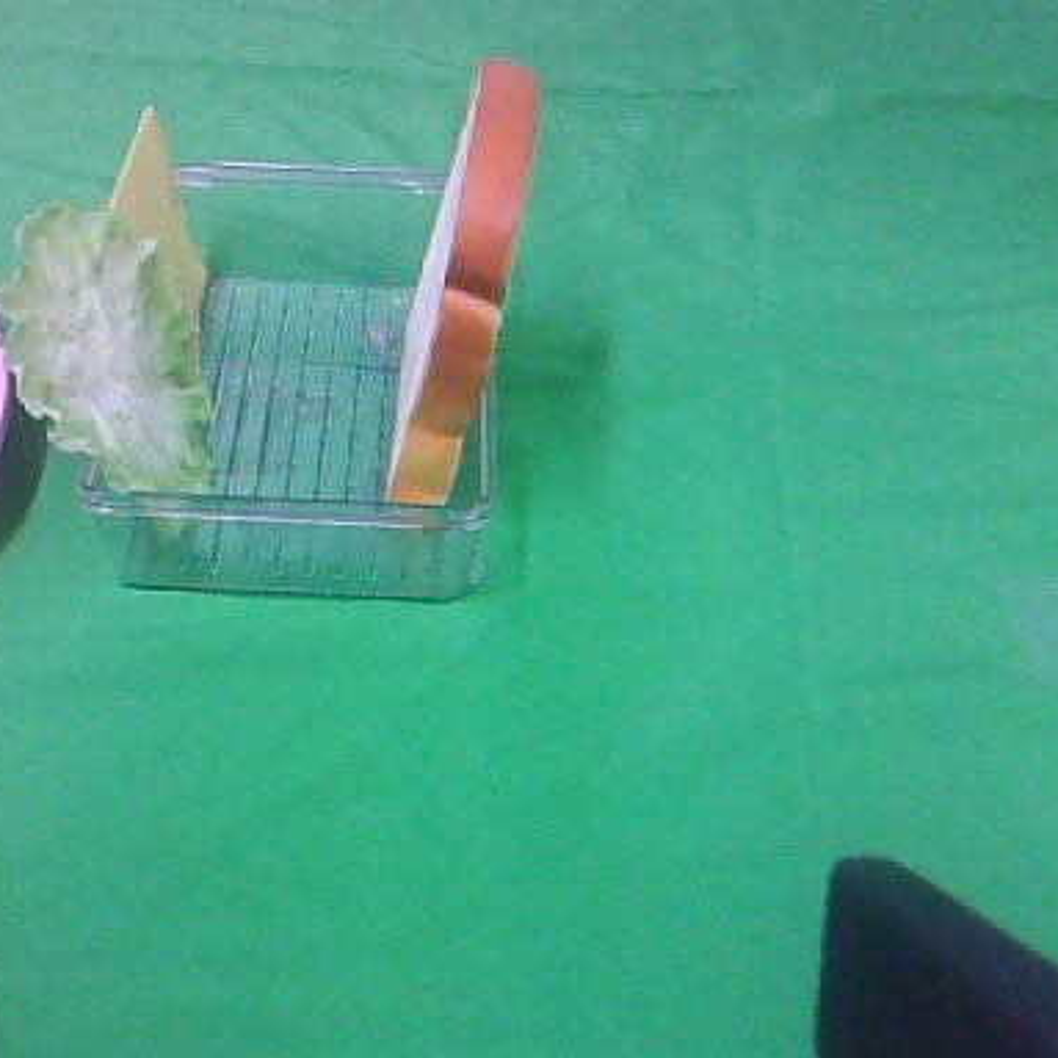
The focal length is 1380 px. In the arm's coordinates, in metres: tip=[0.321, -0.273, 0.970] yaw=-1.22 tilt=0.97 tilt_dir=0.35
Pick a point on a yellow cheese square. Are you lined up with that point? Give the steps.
Yellow cheese square: pixel (150, 186)
Where the gripper would land if it went straight down: below the image
Error right in the image ~ -0.076 m
Error up in the image ~ 0.379 m
Image right, in the arm's axes = (cos(yaw), sin(yaw)) = (cos(-1.22), sin(-1.22)) = (0.344, -0.939)
Image up, in the arm's axes = (-sin(yaw), cos(yaw)) = (0.939, 0.344)
Move = error right * image right + error up * image up = -0.076 * (0.344, -0.939) + 0.379 * (0.939, 0.344) = (0.330, 0.202) m
Target = tip + move = (0.321, -0.273) + (0.330, 0.202) = (0.651, -0.071) m
Distance to move = sqrt(0.330**2 + 0.202**2) = 0.387 m
Lined up (within 0.02 m)? 0.387 >= 0.02, so no
